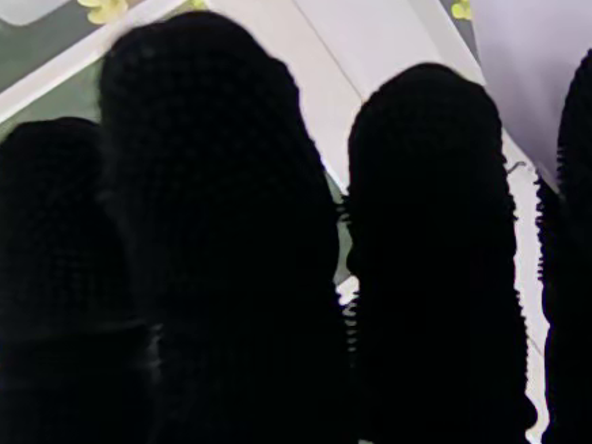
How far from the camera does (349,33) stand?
0.487 metres

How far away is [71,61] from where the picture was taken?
44.3cm

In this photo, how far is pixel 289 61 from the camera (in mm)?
479

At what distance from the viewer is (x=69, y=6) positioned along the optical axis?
1.431 ft

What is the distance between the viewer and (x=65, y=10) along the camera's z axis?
0.436m
